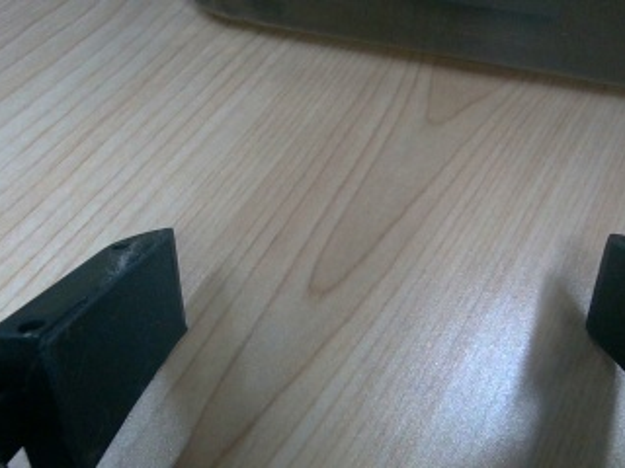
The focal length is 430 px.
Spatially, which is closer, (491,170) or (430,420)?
(430,420)

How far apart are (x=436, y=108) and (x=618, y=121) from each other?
2.06 inches

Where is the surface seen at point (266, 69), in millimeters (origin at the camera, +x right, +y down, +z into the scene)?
(-14, -50, 130)

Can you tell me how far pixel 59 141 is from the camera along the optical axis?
0.404 ft

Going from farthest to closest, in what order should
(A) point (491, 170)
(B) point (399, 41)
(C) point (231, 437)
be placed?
(B) point (399, 41)
(A) point (491, 170)
(C) point (231, 437)

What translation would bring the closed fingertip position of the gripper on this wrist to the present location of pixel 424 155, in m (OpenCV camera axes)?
(0.012, -0.029, 0.001)

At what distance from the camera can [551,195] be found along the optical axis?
10.6 cm

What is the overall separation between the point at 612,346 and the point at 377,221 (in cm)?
5.6

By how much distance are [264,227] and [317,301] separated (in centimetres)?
2.3

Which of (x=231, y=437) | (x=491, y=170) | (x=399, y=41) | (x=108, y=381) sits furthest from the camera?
(x=399, y=41)

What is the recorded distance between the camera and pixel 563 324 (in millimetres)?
92

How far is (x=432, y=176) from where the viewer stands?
0.11 metres

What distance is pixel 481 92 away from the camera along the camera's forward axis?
12.2cm

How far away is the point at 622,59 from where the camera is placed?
12.4cm

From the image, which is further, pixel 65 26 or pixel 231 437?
pixel 65 26

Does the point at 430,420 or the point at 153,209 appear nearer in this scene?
the point at 430,420

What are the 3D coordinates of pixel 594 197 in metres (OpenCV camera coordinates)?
(0.074, -0.009, 0.105)

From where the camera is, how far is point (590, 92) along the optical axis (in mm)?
119

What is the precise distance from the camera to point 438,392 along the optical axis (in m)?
0.09

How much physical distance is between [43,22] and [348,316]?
139mm

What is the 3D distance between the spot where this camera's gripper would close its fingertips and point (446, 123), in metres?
0.04

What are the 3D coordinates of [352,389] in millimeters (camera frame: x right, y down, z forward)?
(9, 33, 89)

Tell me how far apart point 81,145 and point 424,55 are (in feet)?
0.34

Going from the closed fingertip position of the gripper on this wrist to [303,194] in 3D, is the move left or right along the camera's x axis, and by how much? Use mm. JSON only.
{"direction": "left", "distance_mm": 21}

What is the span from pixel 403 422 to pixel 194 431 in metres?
0.04

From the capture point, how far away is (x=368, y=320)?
95 mm

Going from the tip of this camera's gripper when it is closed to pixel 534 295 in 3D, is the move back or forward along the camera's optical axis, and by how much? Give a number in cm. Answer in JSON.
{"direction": "back", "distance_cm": 1.7}
